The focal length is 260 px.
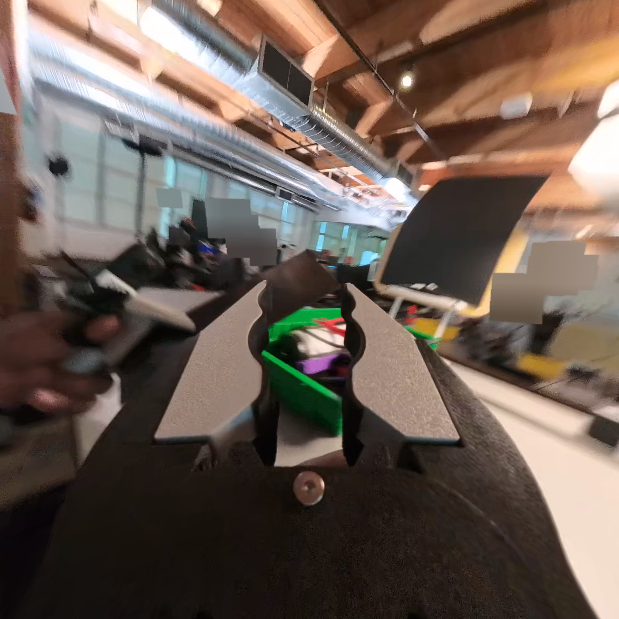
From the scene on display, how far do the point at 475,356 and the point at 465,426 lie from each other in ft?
6.370

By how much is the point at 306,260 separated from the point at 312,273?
2.0 centimetres

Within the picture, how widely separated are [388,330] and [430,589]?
0.071 metres

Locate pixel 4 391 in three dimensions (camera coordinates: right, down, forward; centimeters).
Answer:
(-24.3, 6.5, 20.7)

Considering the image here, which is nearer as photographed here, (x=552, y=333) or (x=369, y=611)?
(x=369, y=611)

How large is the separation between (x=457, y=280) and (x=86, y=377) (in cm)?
72.2

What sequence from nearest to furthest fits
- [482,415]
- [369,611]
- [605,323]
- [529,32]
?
[369,611]
[482,415]
[605,323]
[529,32]

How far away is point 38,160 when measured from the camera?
4.127m

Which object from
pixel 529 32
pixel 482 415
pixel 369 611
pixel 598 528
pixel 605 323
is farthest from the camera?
pixel 529 32

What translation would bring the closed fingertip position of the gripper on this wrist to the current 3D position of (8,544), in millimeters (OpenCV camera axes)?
(-193, 167, 16)

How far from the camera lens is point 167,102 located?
154.05 inches

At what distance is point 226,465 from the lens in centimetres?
6.4

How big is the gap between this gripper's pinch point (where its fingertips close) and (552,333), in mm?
3458

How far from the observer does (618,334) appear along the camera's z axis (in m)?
1.183

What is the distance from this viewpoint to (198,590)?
0.039 m

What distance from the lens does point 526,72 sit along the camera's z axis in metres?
2.664

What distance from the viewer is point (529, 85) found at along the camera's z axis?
264.7 cm

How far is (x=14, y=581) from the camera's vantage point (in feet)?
0.494

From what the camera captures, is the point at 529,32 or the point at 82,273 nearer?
the point at 82,273

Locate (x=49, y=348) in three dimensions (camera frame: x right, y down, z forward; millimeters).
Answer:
(-220, 33, 220)

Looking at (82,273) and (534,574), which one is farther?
(82,273)

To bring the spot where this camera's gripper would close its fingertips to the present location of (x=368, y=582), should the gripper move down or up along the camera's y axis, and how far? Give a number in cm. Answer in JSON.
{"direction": "down", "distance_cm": 5.7}

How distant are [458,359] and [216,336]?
1832 millimetres

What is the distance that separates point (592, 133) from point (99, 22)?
5.202m

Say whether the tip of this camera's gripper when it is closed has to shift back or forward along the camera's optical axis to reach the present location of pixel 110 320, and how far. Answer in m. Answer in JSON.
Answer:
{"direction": "forward", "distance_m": 0.067}

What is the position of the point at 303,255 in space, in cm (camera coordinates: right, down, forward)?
(-0.6, -5.2, 25.2)

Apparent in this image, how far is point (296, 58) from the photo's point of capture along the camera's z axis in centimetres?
322.2
